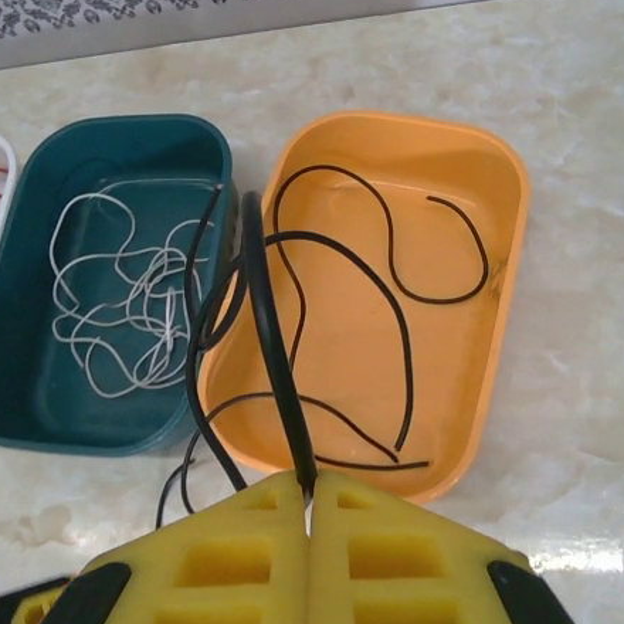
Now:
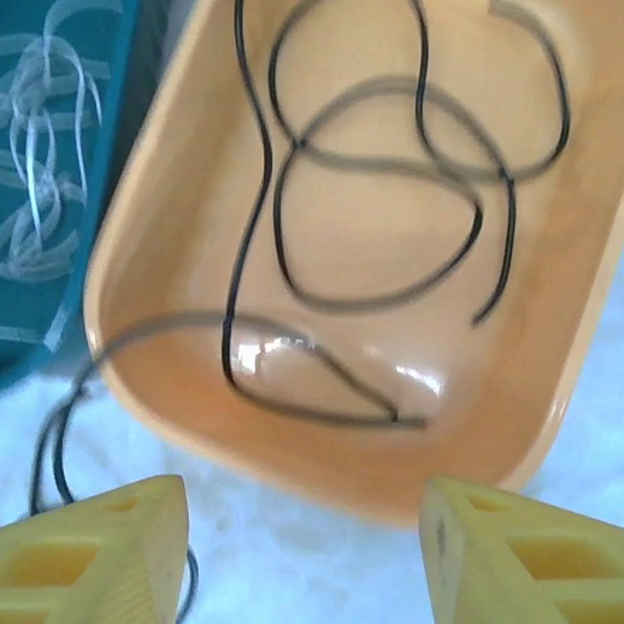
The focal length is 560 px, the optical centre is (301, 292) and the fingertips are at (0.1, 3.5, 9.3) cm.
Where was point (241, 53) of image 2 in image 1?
[279, 244]
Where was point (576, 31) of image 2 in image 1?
[484, 211]
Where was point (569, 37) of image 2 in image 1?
[480, 215]
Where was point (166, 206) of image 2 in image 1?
[243, 330]
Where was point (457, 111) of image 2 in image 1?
[416, 264]
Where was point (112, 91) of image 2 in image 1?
[209, 272]
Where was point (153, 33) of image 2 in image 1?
[229, 236]
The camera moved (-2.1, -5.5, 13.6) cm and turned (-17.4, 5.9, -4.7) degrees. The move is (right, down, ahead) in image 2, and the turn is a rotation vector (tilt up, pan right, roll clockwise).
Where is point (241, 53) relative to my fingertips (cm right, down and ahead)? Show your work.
In image 1: (279, 244)
Lens distortion: small, but the point shifts too little to triangulate reliably
Depth: about 22.2 cm
Right of the camera = (x - centre x) * depth / focal length = (241 - 301) * 22.2 / 560 = -2.4 cm
Down from the camera = (y - centre y) * depth / focal length = (53 - 292) * 22.2 / 560 = -9.5 cm
Offset = (right, down, depth) - fingertips = (-2.4, -9.5, 22.2) - (0.1, 3.5, 9.3) = (-2.5, -13.0, 12.9) cm
Would the fingertips close on that exact spot? no
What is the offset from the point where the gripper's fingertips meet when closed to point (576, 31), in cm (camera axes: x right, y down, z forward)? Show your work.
In image 1: (484, 211)
Lens distortion: small
Corrected for the turn = (484, 211) rotated by (17.4, -5.9, 4.7) degrees = (449, 44)
Parallax in x = 449 - 576 = -127 px
Pixels from centre = 449 - 301 = 148 px
Depth = (focal length * move right - pixels from centre * move ahead) / parallax = (560 * (-2.1) - 148 * 13.6) / (-127) = (-1176 - 2012.8) / (-127) = -3188.8 / (-127) = 25.1 cm
Right of the camera: about 12.5 cm
Down from the camera: about -11.8 cm
Offset = (right, down, depth) - fingertips = (12.5, -11.8, 25.1) - (0.1, 3.5, 9.3) = (12.4, -15.3, 15.8) cm
Would the fingertips close on that exact spot? no
